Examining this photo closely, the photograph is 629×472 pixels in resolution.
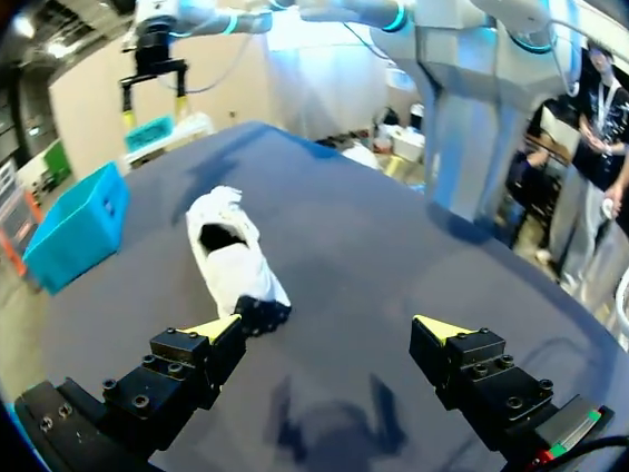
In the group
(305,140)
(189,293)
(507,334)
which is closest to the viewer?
(507,334)

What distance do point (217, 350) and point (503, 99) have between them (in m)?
0.719

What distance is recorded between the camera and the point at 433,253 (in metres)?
0.335

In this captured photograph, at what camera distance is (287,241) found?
388 mm

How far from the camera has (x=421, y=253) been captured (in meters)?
0.338

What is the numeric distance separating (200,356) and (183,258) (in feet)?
1.216

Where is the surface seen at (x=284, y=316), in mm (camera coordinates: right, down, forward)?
(-37, 99, 275)

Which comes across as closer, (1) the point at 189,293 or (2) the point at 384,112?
(1) the point at 189,293

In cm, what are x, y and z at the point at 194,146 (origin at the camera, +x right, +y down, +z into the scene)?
(-54.0, -39.2, 89.5)

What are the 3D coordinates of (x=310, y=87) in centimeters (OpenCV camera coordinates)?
(-6.9, -157.6, 214.7)

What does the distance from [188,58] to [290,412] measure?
2.467 metres

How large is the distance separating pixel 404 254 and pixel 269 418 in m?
0.290

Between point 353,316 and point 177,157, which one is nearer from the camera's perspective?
point 353,316

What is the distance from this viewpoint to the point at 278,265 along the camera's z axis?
13.76 inches

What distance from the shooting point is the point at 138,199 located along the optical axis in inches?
22.97

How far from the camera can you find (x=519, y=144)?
0.468 metres

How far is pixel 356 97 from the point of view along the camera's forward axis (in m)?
2.455

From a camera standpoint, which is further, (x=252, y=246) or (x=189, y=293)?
(x=189, y=293)

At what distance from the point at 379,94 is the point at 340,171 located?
271.6 centimetres

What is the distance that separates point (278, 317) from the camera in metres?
0.268

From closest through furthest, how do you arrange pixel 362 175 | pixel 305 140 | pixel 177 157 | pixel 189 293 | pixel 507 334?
pixel 507 334 < pixel 189 293 < pixel 362 175 < pixel 305 140 < pixel 177 157

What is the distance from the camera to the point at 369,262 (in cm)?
33.7

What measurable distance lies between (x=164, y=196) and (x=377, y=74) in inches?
113.53
